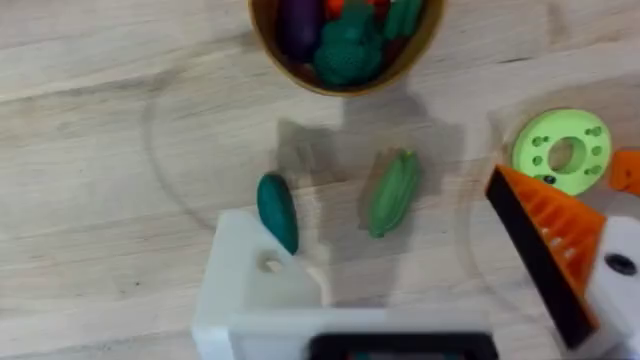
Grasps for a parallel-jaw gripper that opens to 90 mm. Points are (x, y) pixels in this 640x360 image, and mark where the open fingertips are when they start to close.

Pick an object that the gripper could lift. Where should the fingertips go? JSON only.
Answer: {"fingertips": [[370, 180], [413, 207]]}

